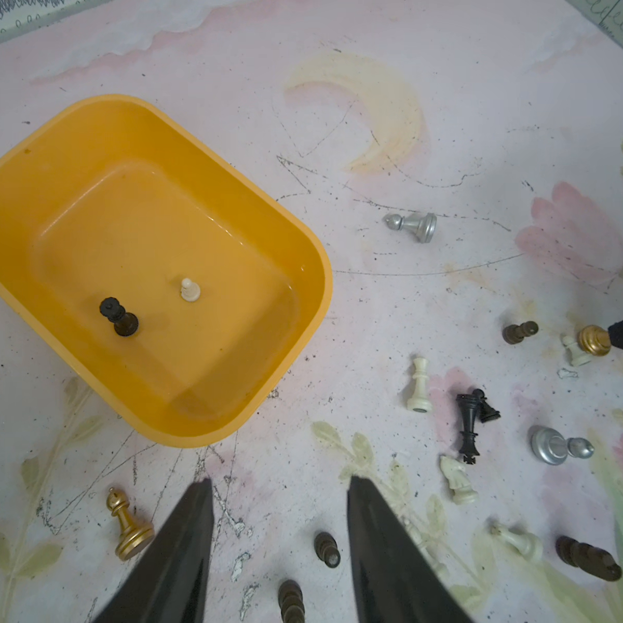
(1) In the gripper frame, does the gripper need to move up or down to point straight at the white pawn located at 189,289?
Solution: To aim directly at the white pawn located at 189,289, the end effector must shift, in its own frame, down.
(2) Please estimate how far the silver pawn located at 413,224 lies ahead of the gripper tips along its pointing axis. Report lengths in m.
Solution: 0.251 m.
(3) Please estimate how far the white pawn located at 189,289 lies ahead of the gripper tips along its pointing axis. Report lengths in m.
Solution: 0.193 m.
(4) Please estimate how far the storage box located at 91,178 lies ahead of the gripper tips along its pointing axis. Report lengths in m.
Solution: 0.257 m.
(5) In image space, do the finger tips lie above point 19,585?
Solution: Yes.
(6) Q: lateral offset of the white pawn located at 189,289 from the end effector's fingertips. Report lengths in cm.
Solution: 7.3 cm to the left.
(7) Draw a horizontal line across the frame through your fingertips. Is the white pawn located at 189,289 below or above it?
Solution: In the frame, the white pawn located at 189,289 is above the fingertips.
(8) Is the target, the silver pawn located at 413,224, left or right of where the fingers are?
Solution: My answer: right.
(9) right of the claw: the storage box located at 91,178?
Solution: No.
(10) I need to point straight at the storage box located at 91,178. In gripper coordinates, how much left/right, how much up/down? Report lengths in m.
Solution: It's 0.165 m to the left and 0.041 m up in the gripper's frame.
